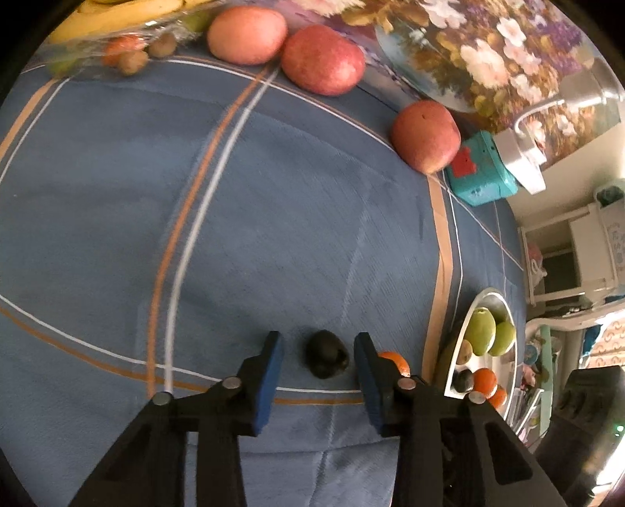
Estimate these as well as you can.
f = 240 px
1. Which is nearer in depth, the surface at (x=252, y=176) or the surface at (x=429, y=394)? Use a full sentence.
Of the surface at (x=252, y=176) and the surface at (x=429, y=394), the lower depth value goes to the surface at (x=429, y=394).
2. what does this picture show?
a gripper's two black fingers on either side of a small dark object on a blue striped tablecloth, with fruit and a metal tray around it.
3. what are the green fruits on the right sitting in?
a silver metal tray
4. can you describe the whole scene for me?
a black two-fingered gripper is reaching over a table with a blue cloth that has orange and white stripes. a small dark round object sits between the fingers, with some reddish round fruits, a bag with bananas and a turquoise container with a white pump near the far edge. on the right there's a metal tray holding green, orange and dark items, and a floral picture is at the top.
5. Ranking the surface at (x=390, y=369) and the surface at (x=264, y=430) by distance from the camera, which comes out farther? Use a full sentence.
Between the surface at (x=264, y=430) and the surface at (x=390, y=369), the one that lies farther from the camera is the surface at (x=264, y=430).
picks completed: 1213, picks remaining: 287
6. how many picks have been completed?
1213 picks
